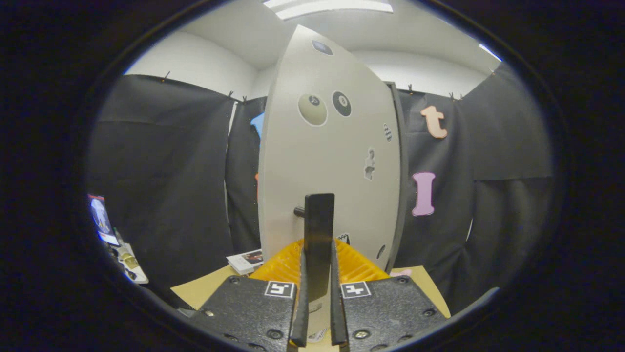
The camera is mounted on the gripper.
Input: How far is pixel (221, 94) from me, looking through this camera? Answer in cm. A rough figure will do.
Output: Its depth is about 99 cm.
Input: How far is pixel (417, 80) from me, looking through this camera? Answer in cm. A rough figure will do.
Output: Its depth is about 96 cm.
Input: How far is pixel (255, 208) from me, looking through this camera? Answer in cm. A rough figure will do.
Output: Its depth is about 109 cm.
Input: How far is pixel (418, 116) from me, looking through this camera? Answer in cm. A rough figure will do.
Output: Its depth is about 90 cm.
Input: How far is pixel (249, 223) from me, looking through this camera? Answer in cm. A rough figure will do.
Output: Its depth is about 109 cm.
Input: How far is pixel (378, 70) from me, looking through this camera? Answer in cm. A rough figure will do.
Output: Its depth is about 110 cm.
